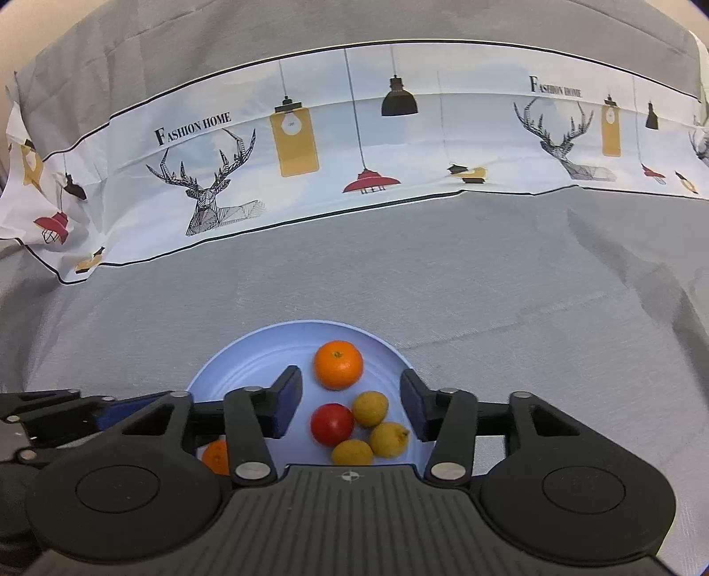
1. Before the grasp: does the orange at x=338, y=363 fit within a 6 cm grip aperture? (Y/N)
Y
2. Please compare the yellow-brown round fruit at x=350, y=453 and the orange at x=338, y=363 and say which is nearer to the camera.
the yellow-brown round fruit
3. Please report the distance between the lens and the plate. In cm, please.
28.1 cm
